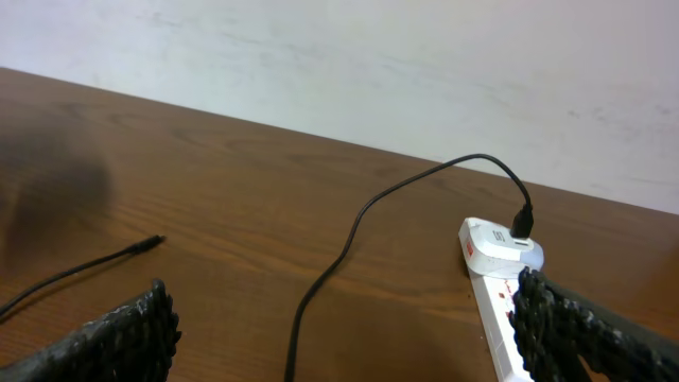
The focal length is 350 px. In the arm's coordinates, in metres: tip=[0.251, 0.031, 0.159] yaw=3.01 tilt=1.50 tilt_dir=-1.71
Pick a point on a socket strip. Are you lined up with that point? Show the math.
Socket strip: at (499, 277)
Going straight down, the gripper lands: below the image
Gap right in the image ≈ 0.178 m
Gap up in the image ≈ 0.187 m
Image right, in the arm's axes = (cos(yaw), sin(yaw)) = (cos(3.01), sin(3.01)) = (-0.991, 0.131)
Image up, in the arm's axes = (-sin(yaw), cos(yaw)) = (-0.131, -0.991)
Move = gap right * image right + gap up * image up = 0.178 * (-0.991, 0.131) + 0.187 * (-0.131, -0.991) = (-0.201, -0.162) m
New position = tip + move = (0.251, 0.031) + (-0.201, -0.162) = (0.050, -0.131) m
Length of the move = sqrt((-0.201)^2 + (-0.162)^2) = 0.258 m
Lined up (within 0.02 m)? 0.258 >= 0.02, so no
